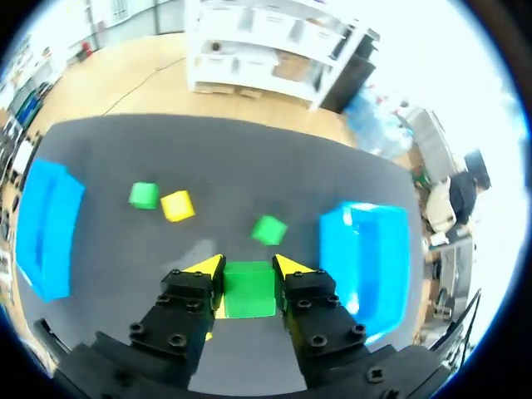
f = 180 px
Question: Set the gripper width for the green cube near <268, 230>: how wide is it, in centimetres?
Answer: I'd put it at 3.9 cm.

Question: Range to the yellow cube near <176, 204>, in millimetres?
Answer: 213 mm, roughly.

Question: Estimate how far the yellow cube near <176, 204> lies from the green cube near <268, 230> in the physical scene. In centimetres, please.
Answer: That's roughly 12.5 cm.

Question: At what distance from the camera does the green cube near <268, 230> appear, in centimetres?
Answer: It's about 22.5 cm away.

